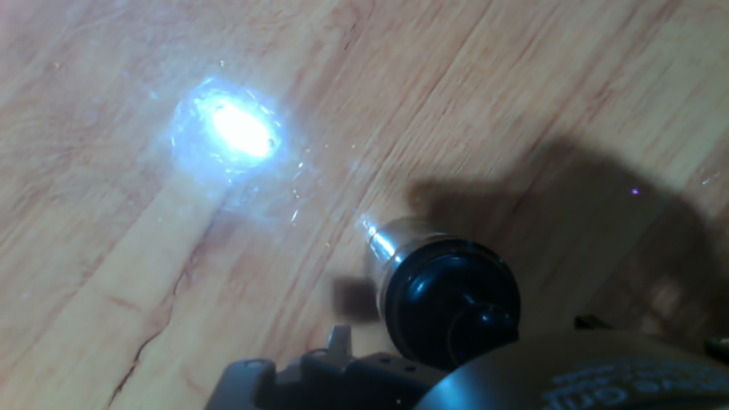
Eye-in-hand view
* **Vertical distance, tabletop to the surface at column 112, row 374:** 0.0cm
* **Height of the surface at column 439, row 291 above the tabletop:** 12.4cm
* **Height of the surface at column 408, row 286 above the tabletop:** 11.6cm
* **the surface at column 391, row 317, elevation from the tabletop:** 11.1cm
